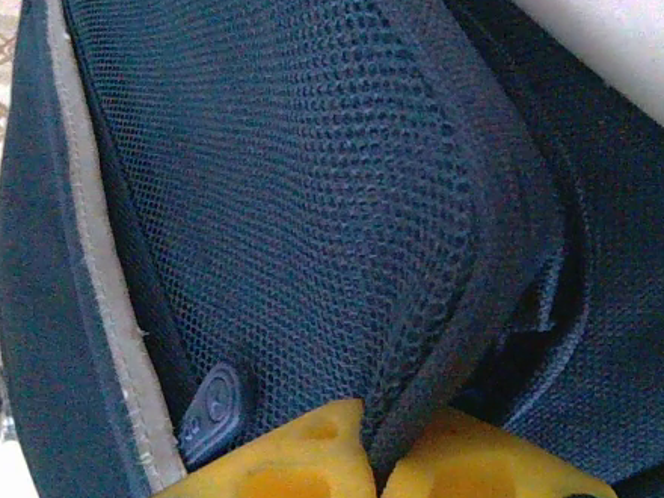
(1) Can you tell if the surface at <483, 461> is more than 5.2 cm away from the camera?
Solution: Yes
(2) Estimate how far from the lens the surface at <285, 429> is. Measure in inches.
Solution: 3.2 in
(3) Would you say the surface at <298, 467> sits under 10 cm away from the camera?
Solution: Yes
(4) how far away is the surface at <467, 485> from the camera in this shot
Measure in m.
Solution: 0.072 m
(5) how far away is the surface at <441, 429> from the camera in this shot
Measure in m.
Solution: 0.078 m
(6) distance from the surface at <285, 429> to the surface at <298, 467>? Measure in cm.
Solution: 0.9 cm
